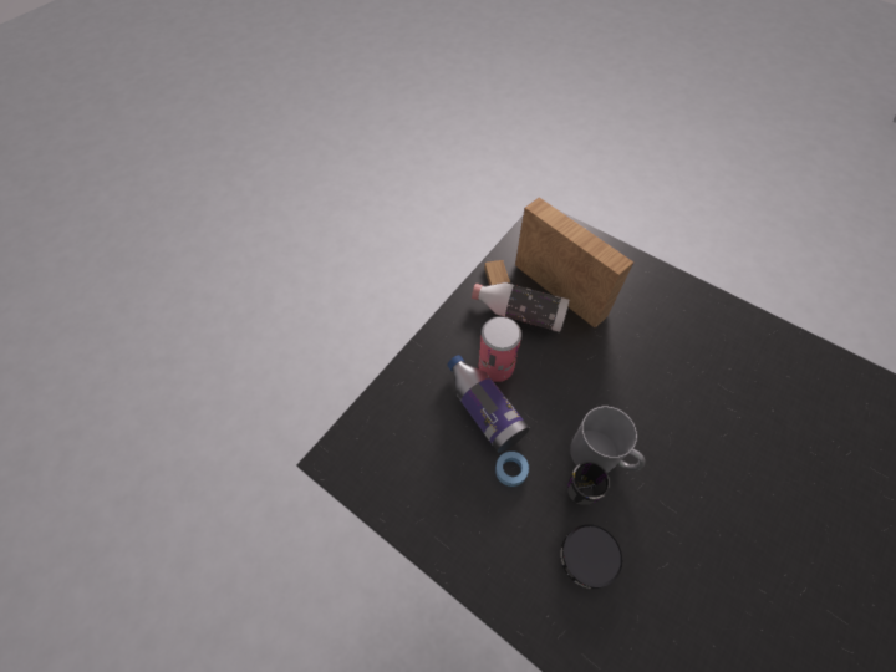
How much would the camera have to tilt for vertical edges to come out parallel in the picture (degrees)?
59°.
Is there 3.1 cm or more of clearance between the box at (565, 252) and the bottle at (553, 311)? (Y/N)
N.
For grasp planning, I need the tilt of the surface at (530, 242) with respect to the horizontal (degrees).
90°.
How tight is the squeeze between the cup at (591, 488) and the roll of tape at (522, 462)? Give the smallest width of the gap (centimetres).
6.4 cm.
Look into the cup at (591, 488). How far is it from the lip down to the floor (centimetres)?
6.8 cm.
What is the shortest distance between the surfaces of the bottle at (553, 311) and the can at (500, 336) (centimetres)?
6.6 cm.
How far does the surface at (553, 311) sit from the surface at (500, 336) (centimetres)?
15.4 cm.
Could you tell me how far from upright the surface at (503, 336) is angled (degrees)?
90°.
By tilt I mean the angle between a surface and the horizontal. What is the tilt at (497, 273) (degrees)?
0°.
